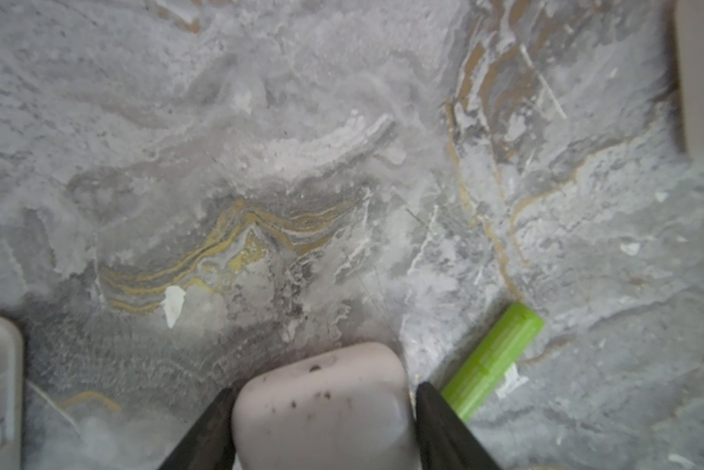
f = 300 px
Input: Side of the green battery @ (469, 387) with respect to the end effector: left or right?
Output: right
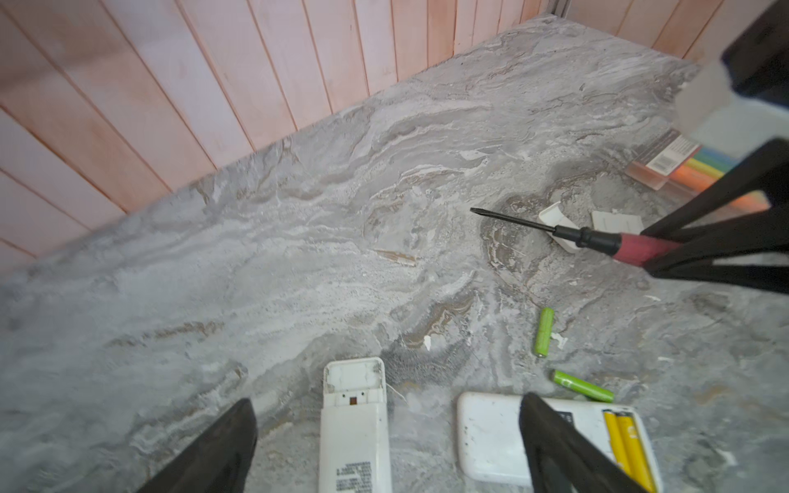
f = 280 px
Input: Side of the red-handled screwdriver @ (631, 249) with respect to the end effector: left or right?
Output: right
